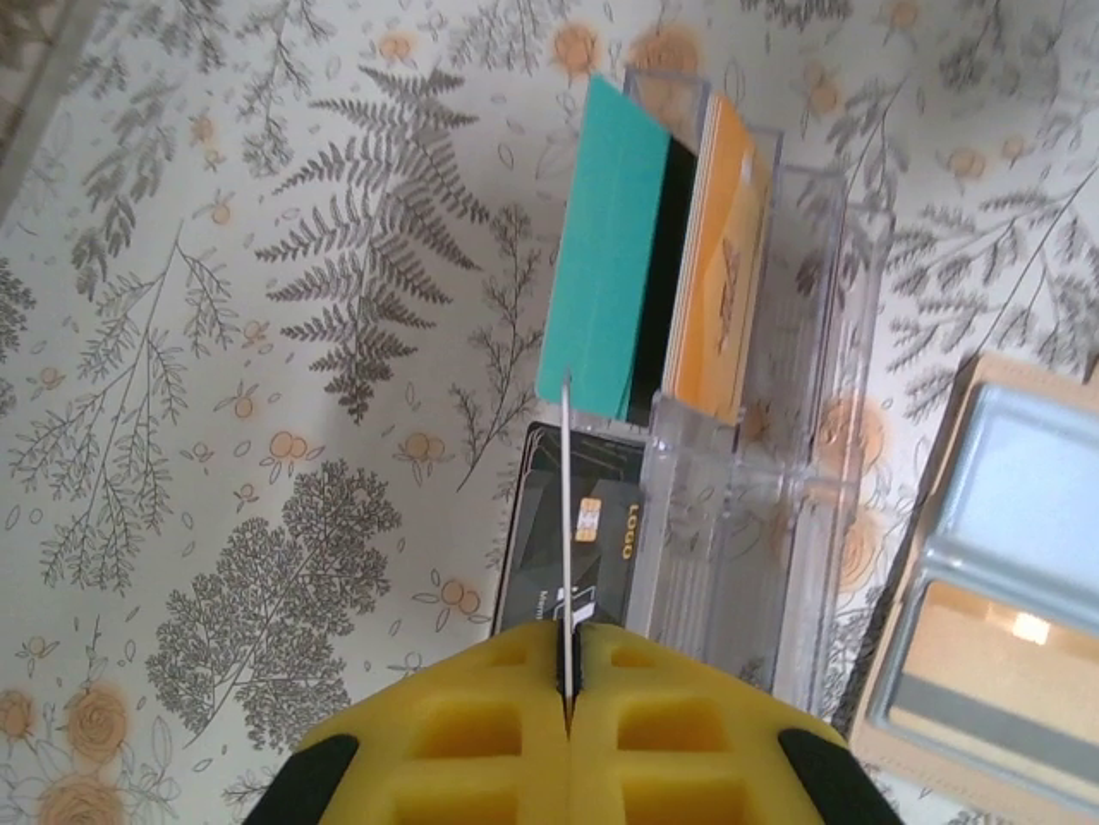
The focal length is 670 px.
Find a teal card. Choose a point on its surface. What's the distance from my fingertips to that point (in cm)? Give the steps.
Where the fingertips would meet: pixel (568, 658), depth ≈ 9.4 cm
Teal card: pixel (612, 213), depth ≈ 17.6 cm
Forward = object depth - fingertip depth = 17.6 - 9.4 = 8.2 cm
Right of the fingertips ≈ 1.3 cm
Down from the fingertips ≈ -8.7 cm
Total distance = √(forward² + right² + down²) = √(8.2² + 1.3² + (-8.7)²) = 12.0 cm
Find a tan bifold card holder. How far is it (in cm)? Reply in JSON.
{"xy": [979, 705], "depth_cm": 23.7}
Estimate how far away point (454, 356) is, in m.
0.280
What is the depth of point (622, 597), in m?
0.185
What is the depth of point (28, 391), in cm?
30.1
